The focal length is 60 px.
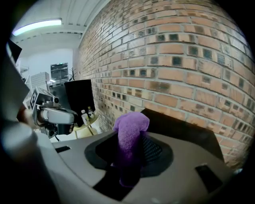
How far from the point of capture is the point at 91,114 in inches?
25.67

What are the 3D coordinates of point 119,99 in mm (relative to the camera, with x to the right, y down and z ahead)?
(-75, -3, 514)

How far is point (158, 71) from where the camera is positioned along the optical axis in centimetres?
25.8

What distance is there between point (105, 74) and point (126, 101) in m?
0.37

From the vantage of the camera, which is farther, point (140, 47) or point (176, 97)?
point (140, 47)

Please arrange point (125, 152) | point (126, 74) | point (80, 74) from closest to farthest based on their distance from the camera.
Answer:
1. point (125, 152)
2. point (126, 74)
3. point (80, 74)

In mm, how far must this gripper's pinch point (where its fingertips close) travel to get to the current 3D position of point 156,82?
271

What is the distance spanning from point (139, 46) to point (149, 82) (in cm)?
21.9

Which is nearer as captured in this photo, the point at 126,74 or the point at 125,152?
the point at 125,152

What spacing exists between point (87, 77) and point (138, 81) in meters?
1.15

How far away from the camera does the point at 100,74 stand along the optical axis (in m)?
0.62

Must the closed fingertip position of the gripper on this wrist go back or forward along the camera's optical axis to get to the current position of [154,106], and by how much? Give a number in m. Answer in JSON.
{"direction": "forward", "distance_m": 0.214}

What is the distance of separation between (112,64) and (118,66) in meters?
0.09

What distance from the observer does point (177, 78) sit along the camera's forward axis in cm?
21.2

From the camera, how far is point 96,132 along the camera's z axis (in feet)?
3.27

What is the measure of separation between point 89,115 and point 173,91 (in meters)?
0.82

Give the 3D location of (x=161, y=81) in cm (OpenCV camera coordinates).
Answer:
(16.2, -8.9, 26.4)

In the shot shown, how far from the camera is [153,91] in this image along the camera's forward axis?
0.30 metres

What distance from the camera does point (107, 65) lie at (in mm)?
506

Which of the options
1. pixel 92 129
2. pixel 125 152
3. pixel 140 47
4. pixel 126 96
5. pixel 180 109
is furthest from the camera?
pixel 92 129

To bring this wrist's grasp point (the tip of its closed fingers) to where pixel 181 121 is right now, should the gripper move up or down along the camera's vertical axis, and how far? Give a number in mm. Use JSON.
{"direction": "down", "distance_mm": 49}

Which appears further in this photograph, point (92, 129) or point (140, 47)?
point (92, 129)

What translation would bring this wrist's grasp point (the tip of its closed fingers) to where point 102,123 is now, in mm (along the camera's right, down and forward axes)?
(-471, 383, 932)

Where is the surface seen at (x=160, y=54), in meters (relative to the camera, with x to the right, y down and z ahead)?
(0.155, -0.219, 0.222)

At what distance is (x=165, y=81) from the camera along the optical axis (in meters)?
0.25

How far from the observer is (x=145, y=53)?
266 millimetres

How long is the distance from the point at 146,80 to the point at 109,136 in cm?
31.3
